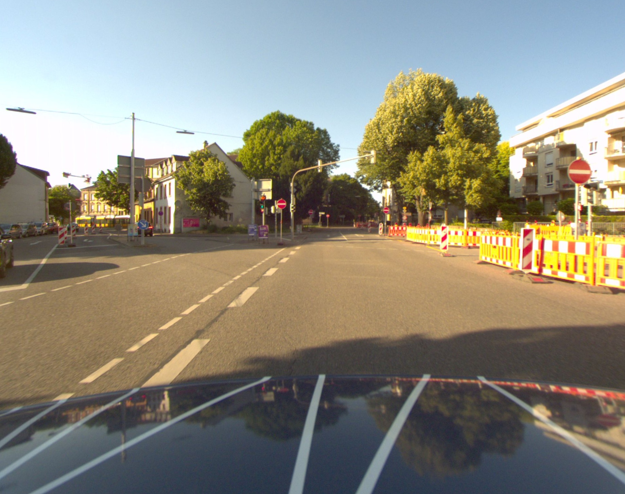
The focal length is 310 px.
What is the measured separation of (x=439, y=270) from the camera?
32.4 feet

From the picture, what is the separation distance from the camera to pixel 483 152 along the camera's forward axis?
90.3 ft

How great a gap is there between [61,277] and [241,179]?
111 feet

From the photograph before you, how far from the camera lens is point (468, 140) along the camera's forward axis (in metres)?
29.2

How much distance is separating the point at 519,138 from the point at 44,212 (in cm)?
7320

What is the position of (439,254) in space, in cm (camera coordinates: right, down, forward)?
(602, 33, 1448)

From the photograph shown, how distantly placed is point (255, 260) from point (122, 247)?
11.8 meters

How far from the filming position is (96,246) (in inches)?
821

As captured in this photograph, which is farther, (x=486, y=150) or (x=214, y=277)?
(x=486, y=150)

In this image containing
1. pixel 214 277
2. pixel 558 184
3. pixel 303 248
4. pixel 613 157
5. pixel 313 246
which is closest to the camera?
pixel 214 277

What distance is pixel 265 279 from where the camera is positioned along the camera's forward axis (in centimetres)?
873

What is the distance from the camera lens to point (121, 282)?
29.2 feet

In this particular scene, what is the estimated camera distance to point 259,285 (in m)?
7.94

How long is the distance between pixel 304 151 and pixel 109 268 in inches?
1729

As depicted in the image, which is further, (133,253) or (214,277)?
(133,253)

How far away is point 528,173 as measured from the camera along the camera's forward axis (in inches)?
1591

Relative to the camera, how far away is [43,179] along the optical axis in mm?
48703

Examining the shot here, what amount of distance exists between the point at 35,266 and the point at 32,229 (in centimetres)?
3351

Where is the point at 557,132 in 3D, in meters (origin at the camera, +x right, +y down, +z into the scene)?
(31.34, -14.65, 37.38)

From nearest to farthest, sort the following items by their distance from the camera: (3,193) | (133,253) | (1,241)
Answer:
1. (1,241)
2. (133,253)
3. (3,193)

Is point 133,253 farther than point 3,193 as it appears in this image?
No

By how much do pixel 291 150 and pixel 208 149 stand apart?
11.8 meters

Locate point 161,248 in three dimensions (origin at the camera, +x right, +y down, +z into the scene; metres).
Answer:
(-8.94, 0.01, 18.82)
